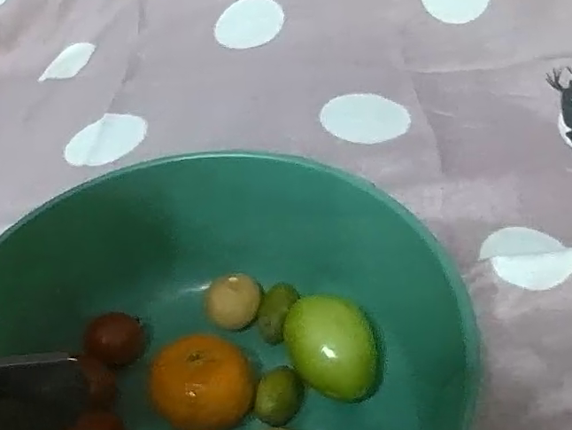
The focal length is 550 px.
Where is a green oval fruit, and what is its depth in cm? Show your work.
Location: (330, 345)
Opposite edges: (315, 295), (349, 400)
Apparent span = √((349 − 315)² + (400 − 295)²) = 110 px
Actual span ≈ 4.8 cm
Distance = focal length × actual span / apparent span = 550 × 4.8 / 110 = 24.0 cm
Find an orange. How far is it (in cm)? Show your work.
Location: (203, 380)
Opposite edges: (150, 400), (251, 369)
Apparent span = √((251 − 150)² + (400 − 369)²) = 106 px
Actual span ≈ 4.4 cm
Distance = focal length × actual span / apparent span = 550 × 4.4 / 106 = 22.8 cm
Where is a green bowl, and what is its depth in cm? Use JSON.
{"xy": [134, 240], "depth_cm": 26.9}
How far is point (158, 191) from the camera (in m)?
0.258
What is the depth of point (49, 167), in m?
0.407
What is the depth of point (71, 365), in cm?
11.4
